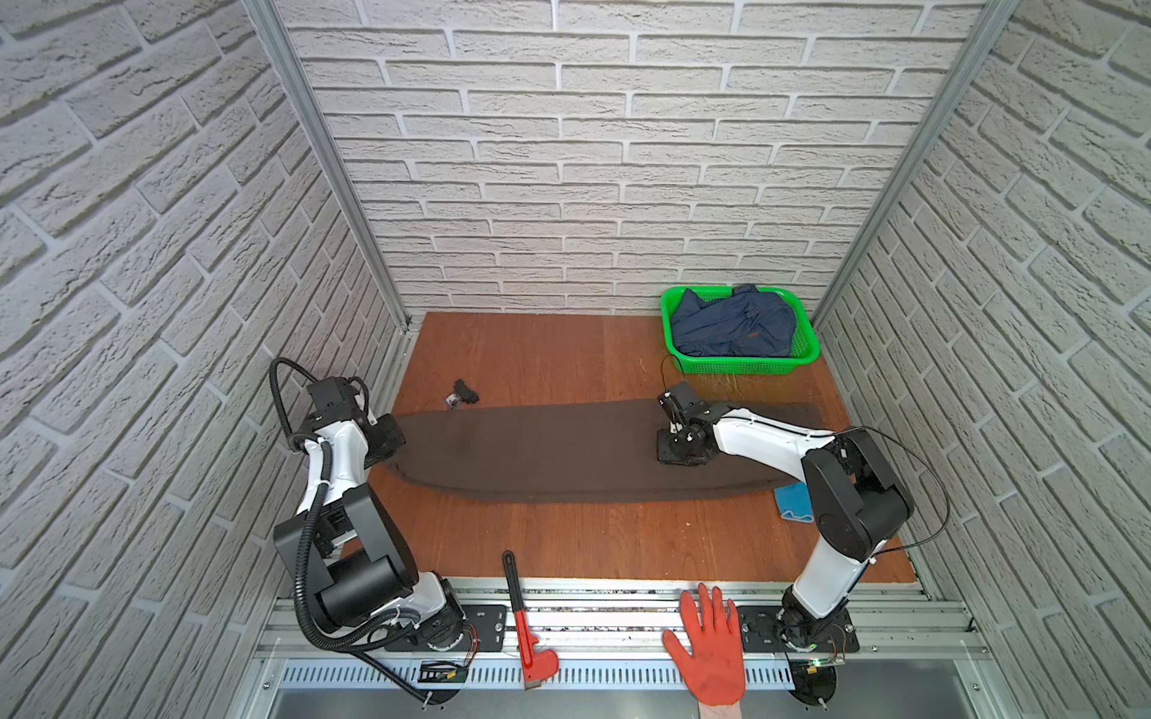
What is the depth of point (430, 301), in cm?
123.3
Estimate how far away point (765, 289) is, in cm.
119.5
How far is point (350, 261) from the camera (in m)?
1.01
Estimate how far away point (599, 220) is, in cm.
104.9
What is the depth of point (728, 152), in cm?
92.1
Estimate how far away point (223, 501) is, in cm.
65.3
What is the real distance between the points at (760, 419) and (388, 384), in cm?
91.7
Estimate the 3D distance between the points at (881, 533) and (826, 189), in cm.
80.4
